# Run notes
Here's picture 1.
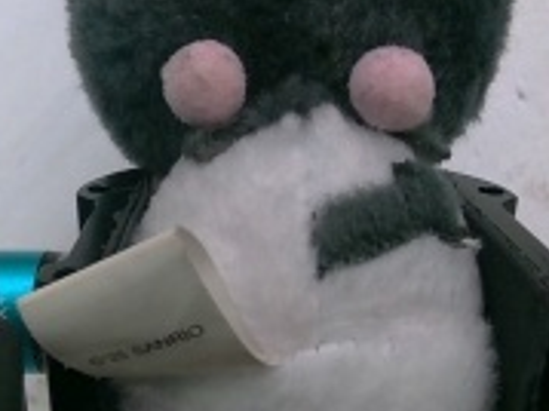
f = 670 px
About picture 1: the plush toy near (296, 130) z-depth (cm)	7
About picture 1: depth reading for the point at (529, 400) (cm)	8
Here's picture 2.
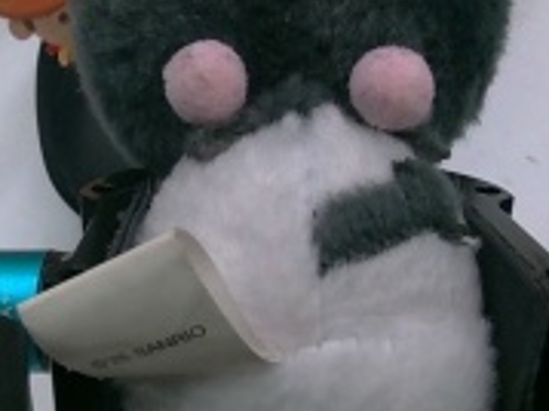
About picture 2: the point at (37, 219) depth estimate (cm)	30
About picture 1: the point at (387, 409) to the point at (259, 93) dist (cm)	4
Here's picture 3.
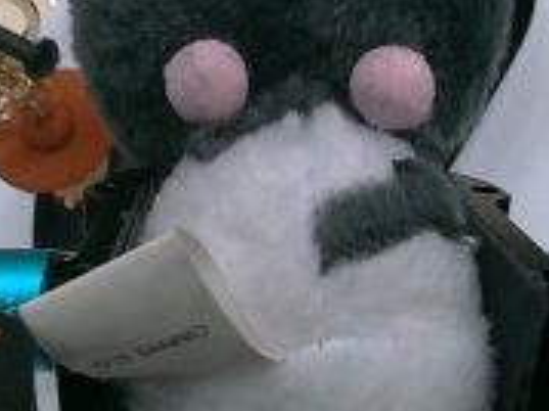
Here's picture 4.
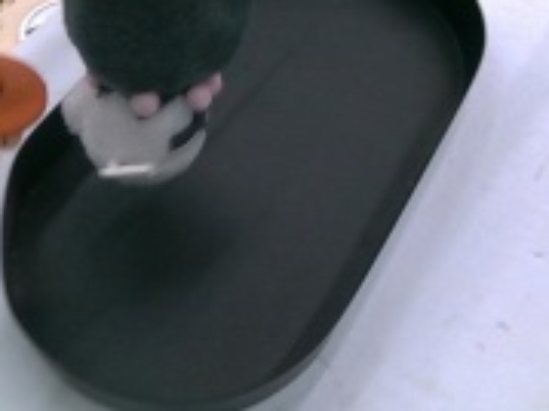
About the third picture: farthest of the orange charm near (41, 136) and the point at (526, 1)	point at (526, 1)
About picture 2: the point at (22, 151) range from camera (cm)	31
